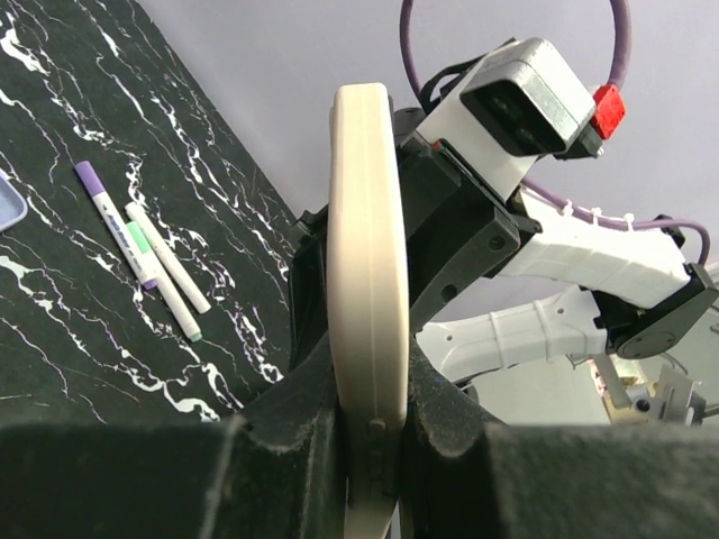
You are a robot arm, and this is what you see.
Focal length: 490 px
**Question:** Is the point at x=572, y=69 less than 1.3 metres out from the lens? Write 1 for yes and 0 for no.
**Answer:** 1

**Question:** What's the z-distance of the point at x=366, y=108 from the camera in metres?
**Answer:** About 0.097 metres

**Question:** Along the viewing direction, how far away is the point at x=136, y=391 in metres?
**Answer:** About 0.388 metres

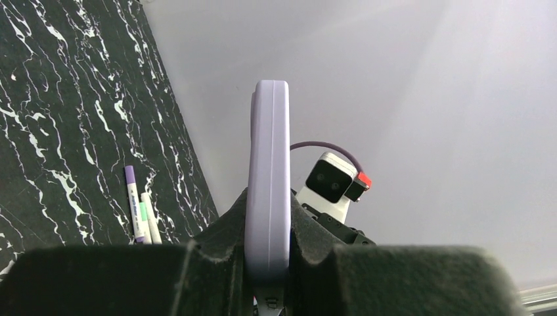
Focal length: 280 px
**Question:** Is the point at x=103, y=26 less than 0.31 metres out from the lens? Write 1 for yes and 0 for no.
**Answer:** 0

**Question:** What's the z-distance of the point at x=98, y=187 from the camera in metres?
**Answer:** About 0.394 metres

**Question:** Along the viewing direction, how far away is the point at x=113, y=194 in metres?
**Answer:** About 0.417 metres

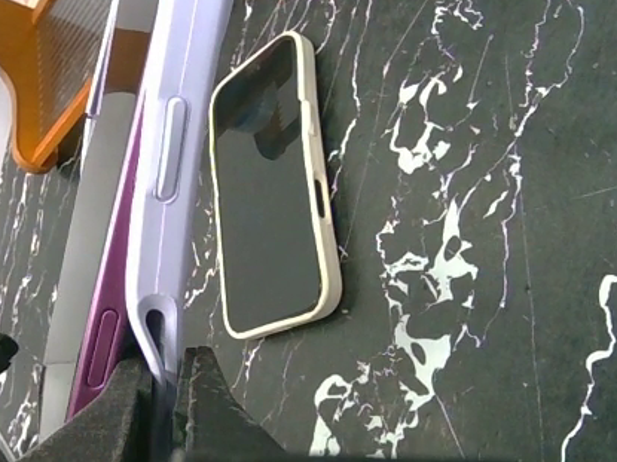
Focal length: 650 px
**Question:** Is the point at x=191, y=190 less than 0.26 metres out from the lens? Write 1 for yes and 0 for no.
**Answer:** 1

**Question:** What's the z-distance of the point at x=592, y=340 from the camera in metres?
**Answer:** About 0.217 metres

**Question:** Along the viewing direction, how far away is the point at x=45, y=86 in metres?
**Answer:** About 0.585 metres

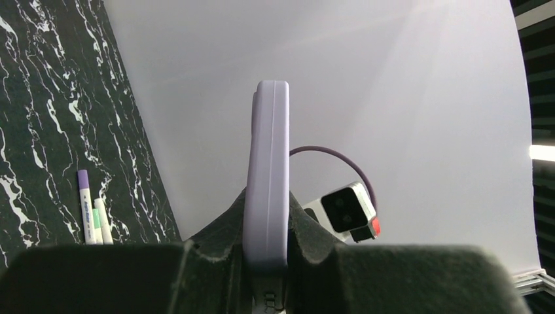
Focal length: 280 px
**Question:** Is the point at x=368, y=87 less than 0.31 metres out from the lens? Write 1 for yes and 0 for no.
**Answer:** 0

**Question:** What's the z-distance of the point at x=456, y=88 from the camera in metres?
**Answer:** About 0.719 metres

**Question:** Along the viewing direction, how far away is the point at x=177, y=119 in metres?
**Answer:** About 0.741 metres

